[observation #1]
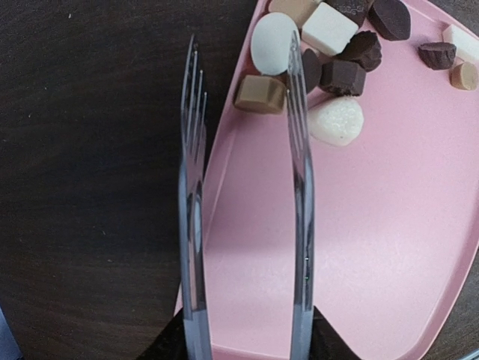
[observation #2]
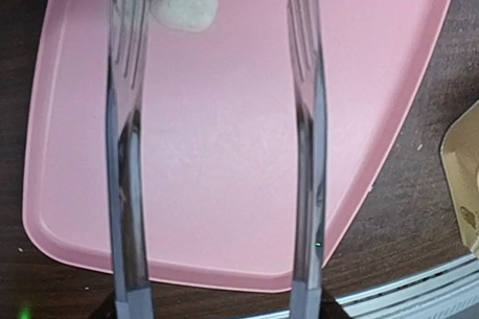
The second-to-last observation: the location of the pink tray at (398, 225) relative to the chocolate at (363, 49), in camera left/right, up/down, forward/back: 3.9 cm to the right, 10.5 cm down and 3.4 cm forward
